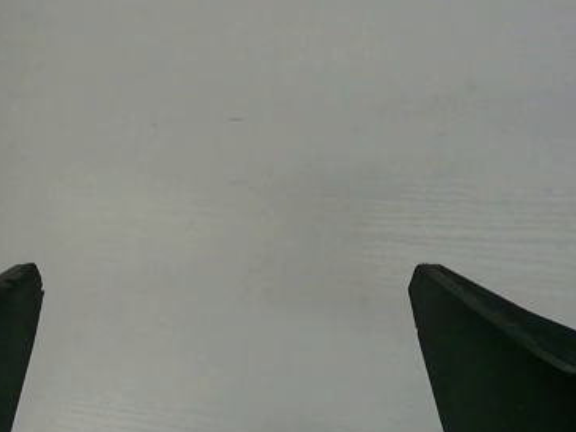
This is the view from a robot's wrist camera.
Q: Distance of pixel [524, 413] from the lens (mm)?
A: 99 millimeters
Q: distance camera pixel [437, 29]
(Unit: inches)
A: 15.7 inches
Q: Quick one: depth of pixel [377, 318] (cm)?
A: 37.5 centimeters
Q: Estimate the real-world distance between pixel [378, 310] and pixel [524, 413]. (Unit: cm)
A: 27.8 centimeters
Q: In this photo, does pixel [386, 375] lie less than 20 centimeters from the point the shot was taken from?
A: No
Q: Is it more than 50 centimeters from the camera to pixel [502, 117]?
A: No
